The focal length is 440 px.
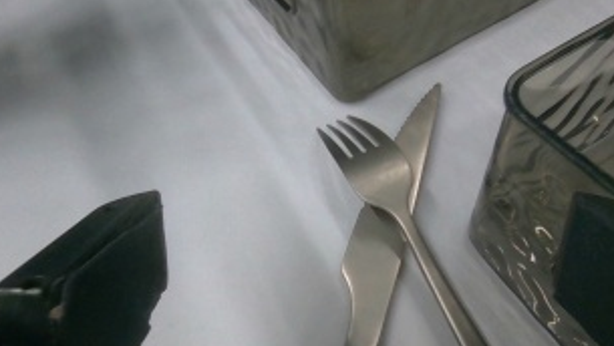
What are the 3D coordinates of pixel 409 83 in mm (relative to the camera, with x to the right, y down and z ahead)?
(49, -42, 208)

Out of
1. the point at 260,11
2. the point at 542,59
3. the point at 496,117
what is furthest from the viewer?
the point at 260,11

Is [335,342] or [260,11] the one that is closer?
[335,342]

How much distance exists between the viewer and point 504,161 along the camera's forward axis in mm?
115

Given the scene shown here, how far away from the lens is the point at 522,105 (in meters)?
0.101

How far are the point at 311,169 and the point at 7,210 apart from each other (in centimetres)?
14.4

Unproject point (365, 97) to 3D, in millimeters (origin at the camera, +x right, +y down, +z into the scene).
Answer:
(28, -36, 208)

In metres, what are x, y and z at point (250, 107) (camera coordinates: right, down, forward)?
(-0.027, -0.032, 0.216)

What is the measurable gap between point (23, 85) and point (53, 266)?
23.9 cm

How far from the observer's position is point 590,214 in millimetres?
77

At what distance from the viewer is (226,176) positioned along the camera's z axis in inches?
7.71

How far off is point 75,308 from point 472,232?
0.435ft

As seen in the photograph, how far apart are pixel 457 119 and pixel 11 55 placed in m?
0.264

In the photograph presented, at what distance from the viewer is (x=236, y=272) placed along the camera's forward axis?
0.556 ft

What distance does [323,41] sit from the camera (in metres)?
0.183

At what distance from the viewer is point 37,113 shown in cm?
23.9

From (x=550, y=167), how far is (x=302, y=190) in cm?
10.5

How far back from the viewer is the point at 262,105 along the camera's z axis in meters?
0.216

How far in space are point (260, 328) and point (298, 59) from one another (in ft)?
0.450

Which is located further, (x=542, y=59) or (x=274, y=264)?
(x=274, y=264)

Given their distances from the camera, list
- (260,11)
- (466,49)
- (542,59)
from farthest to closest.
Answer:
(260,11) → (466,49) → (542,59)

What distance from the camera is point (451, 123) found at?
19.2 cm

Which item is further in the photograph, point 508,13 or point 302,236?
point 508,13
